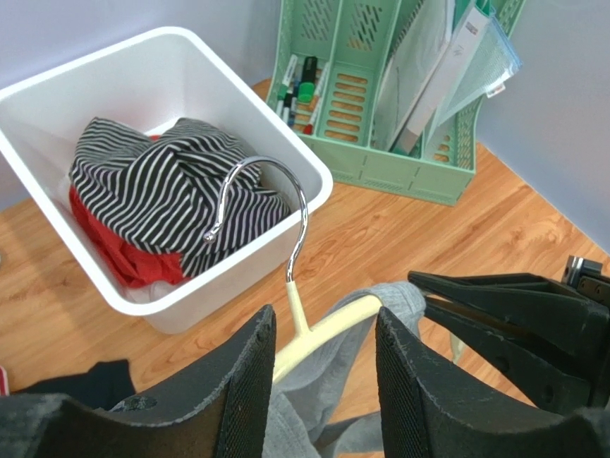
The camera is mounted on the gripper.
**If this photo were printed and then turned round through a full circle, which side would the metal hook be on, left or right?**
Left.

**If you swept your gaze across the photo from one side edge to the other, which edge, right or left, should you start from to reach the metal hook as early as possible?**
Left.

